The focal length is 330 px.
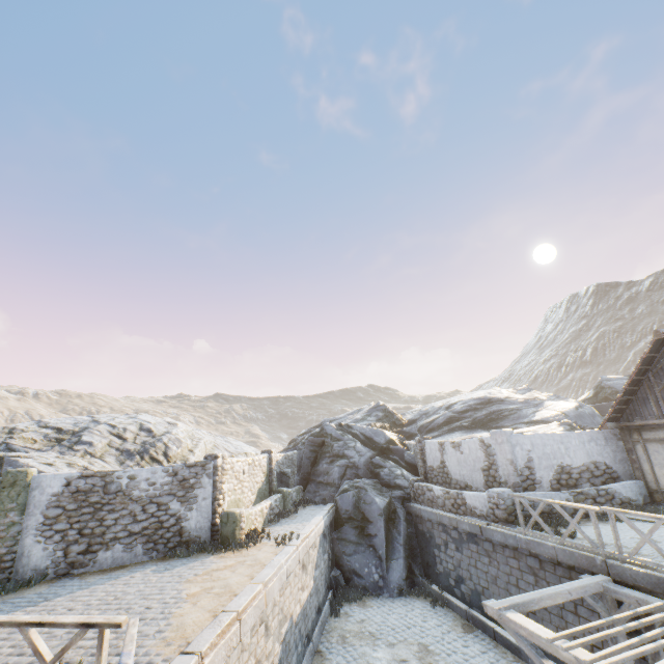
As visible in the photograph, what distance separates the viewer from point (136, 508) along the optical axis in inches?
452

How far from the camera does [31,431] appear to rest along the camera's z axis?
18750 mm

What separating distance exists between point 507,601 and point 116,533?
11.6 m

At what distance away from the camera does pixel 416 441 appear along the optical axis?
18797mm

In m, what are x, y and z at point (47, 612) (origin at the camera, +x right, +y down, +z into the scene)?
(-6.63, 6.54, 7.73)

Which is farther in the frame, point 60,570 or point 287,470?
point 287,470

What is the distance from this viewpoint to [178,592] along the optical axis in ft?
27.0

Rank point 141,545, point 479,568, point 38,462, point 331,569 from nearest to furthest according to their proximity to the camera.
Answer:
point 141,545
point 479,568
point 38,462
point 331,569

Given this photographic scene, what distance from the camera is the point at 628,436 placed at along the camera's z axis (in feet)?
42.7

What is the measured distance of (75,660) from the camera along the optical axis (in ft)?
18.8

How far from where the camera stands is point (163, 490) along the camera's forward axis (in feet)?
39.3

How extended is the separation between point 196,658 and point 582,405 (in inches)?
1152

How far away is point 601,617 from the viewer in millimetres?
8195

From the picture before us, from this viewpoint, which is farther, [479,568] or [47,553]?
[479,568]

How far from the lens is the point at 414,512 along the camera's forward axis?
1662cm

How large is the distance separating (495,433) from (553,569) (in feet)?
15.3

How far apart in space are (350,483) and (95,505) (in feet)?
38.8

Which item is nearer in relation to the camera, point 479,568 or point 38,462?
point 479,568

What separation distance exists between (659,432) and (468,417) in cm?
1571

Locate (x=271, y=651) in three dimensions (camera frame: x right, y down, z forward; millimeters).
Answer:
(-1471, 7733, 8047)

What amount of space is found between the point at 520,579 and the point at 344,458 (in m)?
10.9

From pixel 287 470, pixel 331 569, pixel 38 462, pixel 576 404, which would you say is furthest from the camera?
pixel 576 404

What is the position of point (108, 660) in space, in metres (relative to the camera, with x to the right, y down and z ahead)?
(-3.80, 5.59, 5.65)
